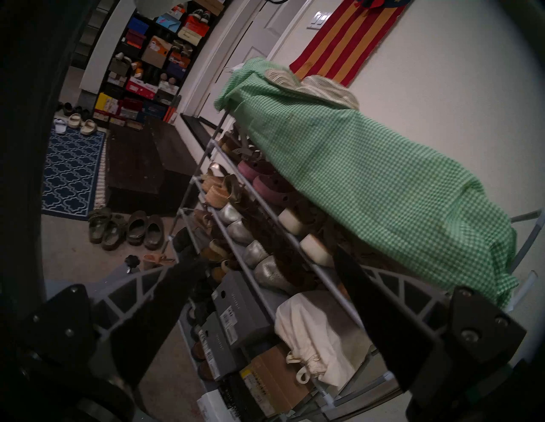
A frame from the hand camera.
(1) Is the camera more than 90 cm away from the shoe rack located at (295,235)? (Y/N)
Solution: N
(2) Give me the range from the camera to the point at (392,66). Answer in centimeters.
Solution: About 64.4 cm.
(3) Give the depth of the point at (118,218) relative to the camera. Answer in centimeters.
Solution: Depth: 105.8 cm.
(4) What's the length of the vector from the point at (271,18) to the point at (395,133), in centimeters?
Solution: ~191.4 cm
